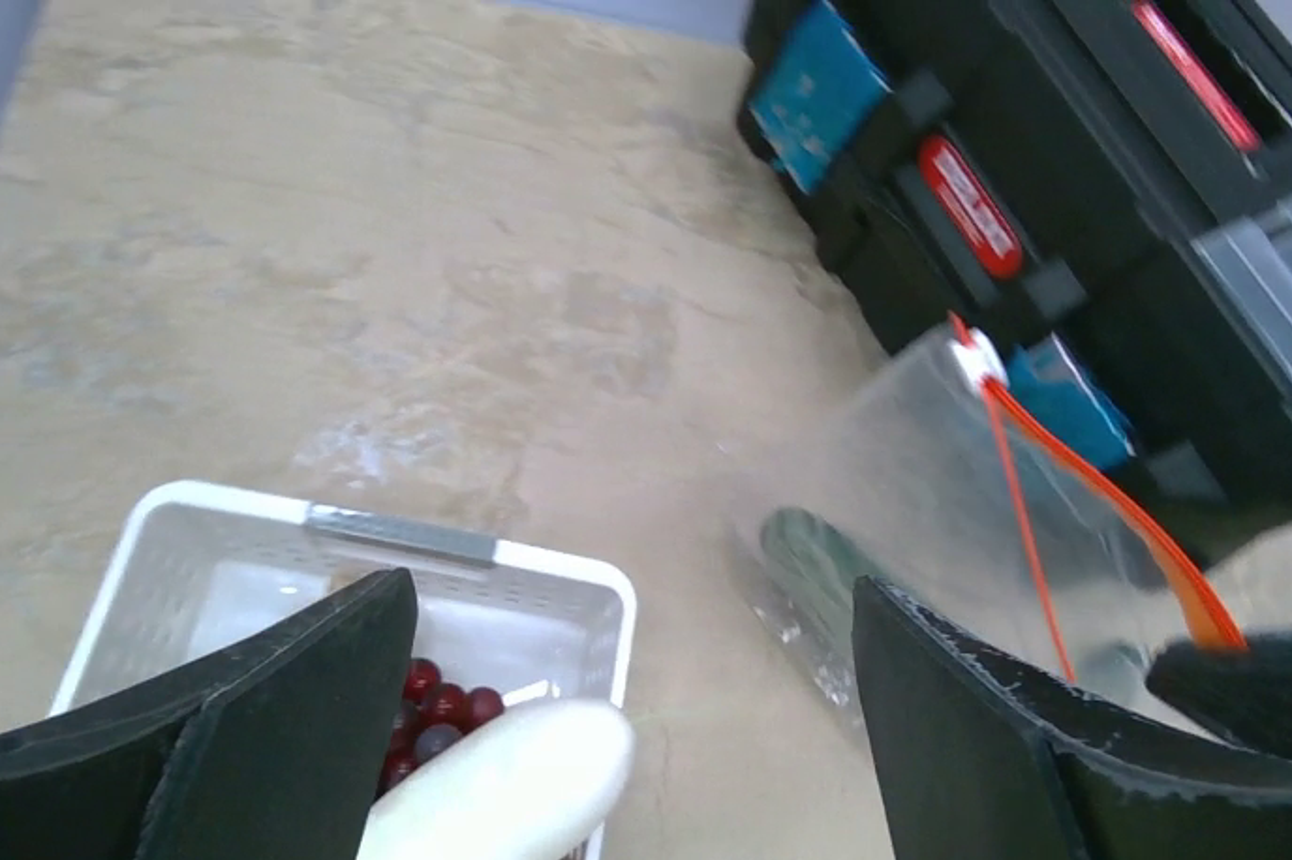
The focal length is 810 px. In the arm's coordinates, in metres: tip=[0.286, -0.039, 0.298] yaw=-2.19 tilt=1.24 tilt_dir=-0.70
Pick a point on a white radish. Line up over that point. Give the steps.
White radish: pixel (494, 798)
Spot straight below the gripper: (547, 692)
Offset right in the picture ≈ -0.017 m
Offset up in the picture ≈ -0.038 m
Picture right, in the arm's axes = (cos(yaw), sin(yaw)) = (cos(-2.19), sin(-2.19)) = (-0.580, -0.814)
Picture up, in the arm's axes = (-sin(yaw), cos(yaw)) = (0.814, -0.580)
Move = offset right * picture right + offset up * picture up = -0.017 * (-0.580, -0.814) + (-0.038) * (0.814, -0.580) = (-0.021, 0.036) m
Goal = tip + move = (0.286, -0.039) + (-0.021, 0.036) = (0.265, -0.003) m
Length of the move = sqrt((-0.021)^2 + 0.036^2) = 0.042 m
Already lined up (within 0.02 m)? 0.042 >= 0.02, so no
